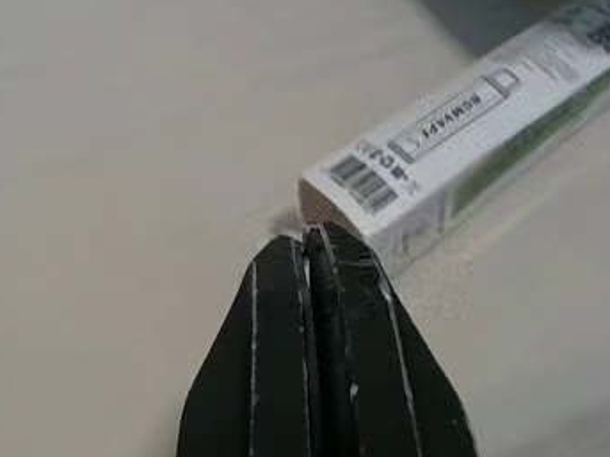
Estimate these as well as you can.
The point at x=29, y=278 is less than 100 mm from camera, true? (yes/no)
no
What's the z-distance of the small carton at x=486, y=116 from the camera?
roughly 233 mm
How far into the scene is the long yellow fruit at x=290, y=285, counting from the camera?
long yellow fruit not visible
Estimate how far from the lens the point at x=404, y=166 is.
roughly 223 mm
